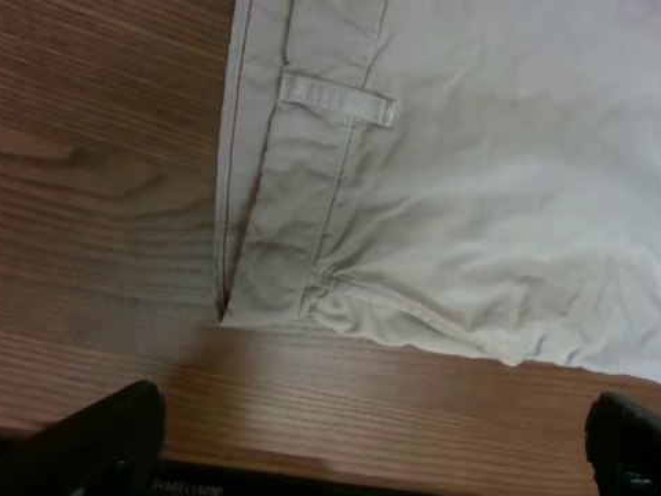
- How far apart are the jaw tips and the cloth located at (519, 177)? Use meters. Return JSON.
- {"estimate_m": 0.184}
